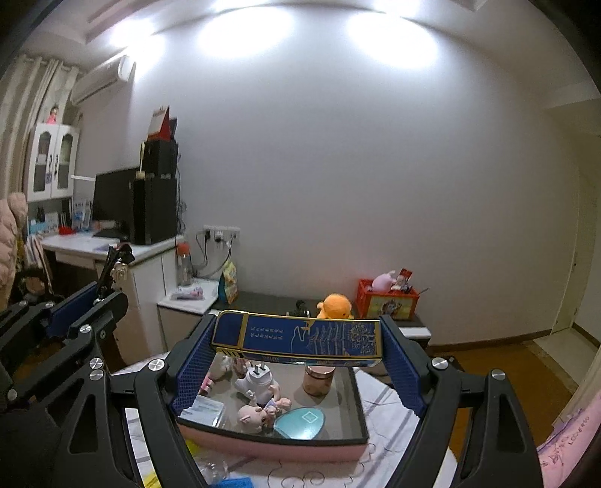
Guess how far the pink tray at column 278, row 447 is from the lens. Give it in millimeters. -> It's roughly 193 millimeters from the lens.
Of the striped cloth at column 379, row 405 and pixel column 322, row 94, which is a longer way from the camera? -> It would be pixel column 322, row 94.
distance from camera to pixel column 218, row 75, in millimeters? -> It's roughly 1099 millimeters from the lens.
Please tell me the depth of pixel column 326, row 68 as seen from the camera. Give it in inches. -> I'd say 41.6 inches.
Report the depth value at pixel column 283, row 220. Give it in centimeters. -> It's 130.3 centimeters away.
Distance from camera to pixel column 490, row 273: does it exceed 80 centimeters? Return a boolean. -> True
